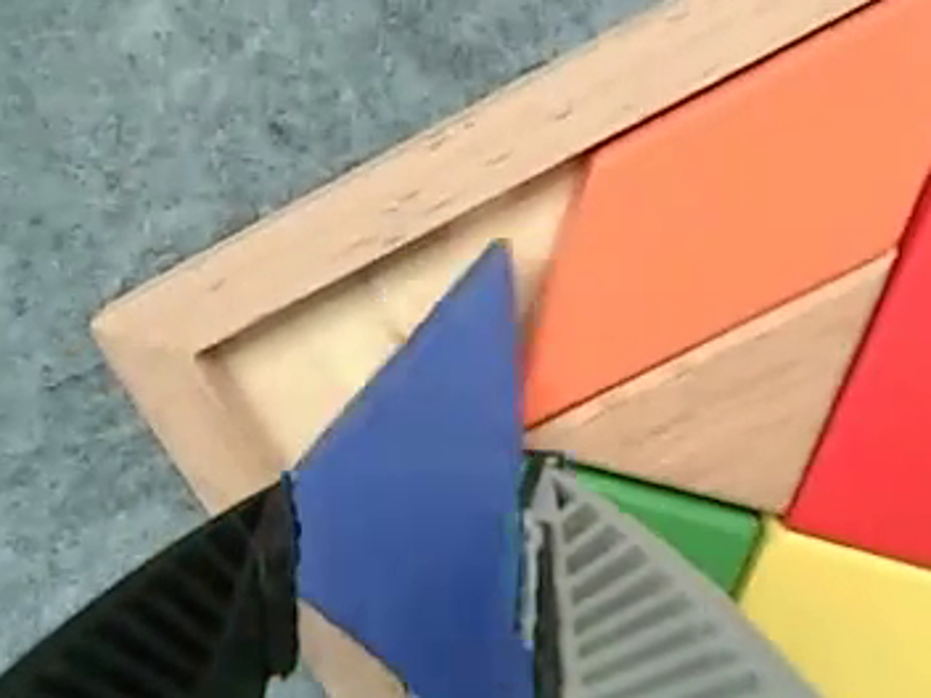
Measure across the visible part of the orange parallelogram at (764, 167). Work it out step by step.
Physical size ≈ 2.6 cm
Edges: (722, 84), (823, 285)
Size in pixels = sqrt((823 - 722)^2 + (285 - 84)^2) = 225 px
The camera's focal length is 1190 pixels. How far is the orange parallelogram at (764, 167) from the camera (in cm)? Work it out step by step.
Distance = focal length * physical size / size in pixels = 1190 * 2.6 / 225 = 13.8 cm
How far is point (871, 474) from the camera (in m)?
0.142
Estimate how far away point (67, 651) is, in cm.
10.0
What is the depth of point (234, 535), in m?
0.118
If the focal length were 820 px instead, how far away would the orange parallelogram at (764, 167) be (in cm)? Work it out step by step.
Distance = focal length * physical size / size in pixels = 820 * 2.6 / 225 = 9.5 cm
